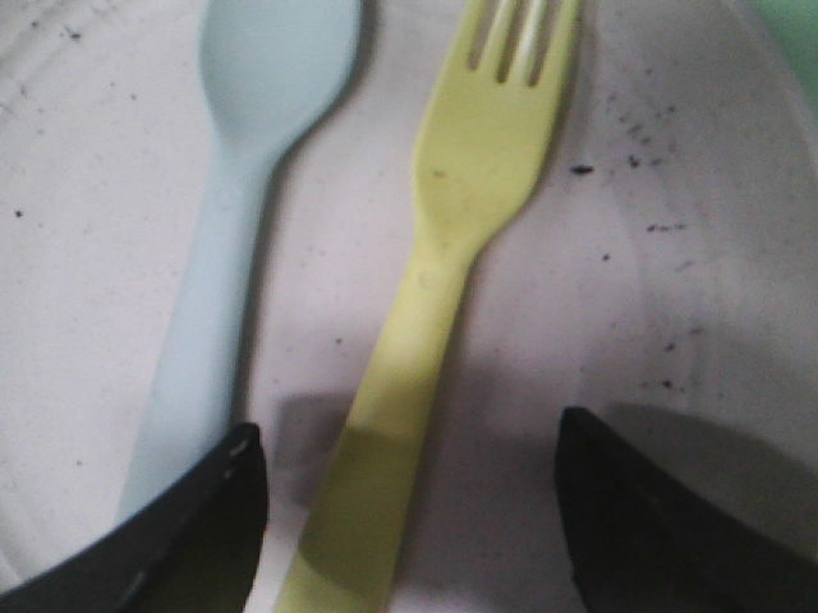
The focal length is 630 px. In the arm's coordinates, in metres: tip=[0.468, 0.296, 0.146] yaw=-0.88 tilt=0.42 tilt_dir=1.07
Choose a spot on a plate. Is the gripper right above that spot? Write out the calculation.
Plate: pixel (646, 296)
Where the gripper would land: (422, 462)
Error right in the picture: about 0.043 m
Error up in the picture: about 0.030 m
Picture right, in the arm's axes = (cos(yaw), sin(yaw)) = (cos(-0.88), sin(-0.88)) = (0.637, -0.771)
Picture up, in the arm's axes = (-sin(yaw), cos(yaw)) = (0.771, 0.637)
Move = error right * picture right + error up * picture up = 0.043 * (0.637, -0.771) + 0.030 * (0.771, 0.637) = (0.051, -0.014) m
Target = tip + move = (0.468, 0.296) + (0.051, -0.014) = (0.519, 0.282) m
Distance to move = sqrt(0.051^2 + (-0.014)^2) = 0.053 m
Lined up (within 0.02 m)? 0.053 >= 0.02, so no
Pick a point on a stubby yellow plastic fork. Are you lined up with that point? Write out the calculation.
Stubby yellow plastic fork: pixel (492, 111)
Where the gripper would land: (422, 462)
Error right in the picture: about 0.016 m
Error up in the picture: about 0.065 m
Picture right, in the arm's axes = (cos(yaw), sin(yaw)) = (cos(-0.88), sin(-0.88)) = (0.637, -0.771)
Picture up, in the arm's axes = (-sin(yaw), cos(yaw)) = (0.771, 0.637)
Move = error right * picture right + error up * picture up = 0.016 * (0.637, -0.771) + 0.065 * (0.771, 0.637) = (0.060, 0.029) m
Target = tip + move = (0.468, 0.296) + (0.060, 0.029) = (0.528, 0.325) m
Distance to move = sqrt(0.060^2 + 0.029^2) = 0.067 m
Lined up (within 0.02 m)? 0.067 >= 0.02, so no
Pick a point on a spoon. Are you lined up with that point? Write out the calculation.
Spoon: pixel (276, 58)
Where the gripper would land: (422, 462)
Error right in the picture: about -0.025 m
Error up in the picture: about 0.078 m
Picture right, in the arm's axes = (cos(yaw), sin(yaw)) = (cos(-0.88), sin(-0.88)) = (0.637, -0.771)
Picture up, in the arm's axes = (-sin(yaw), cos(yaw)) = (0.771, 0.637)
Move = error right * picture right + error up * picture up = -0.025 * (0.637, -0.771) + 0.078 * (0.771, 0.637) = (0.044, 0.069) m
Target = tip + move = (0.468, 0.296) + (0.044, 0.069) = (0.512, 0.365) m
Distance to move = sqrt(0.044^2 + 0.069^2) = 0.082 m
Lined up (within 0.02 m)? 0.082 >= 0.02, so no
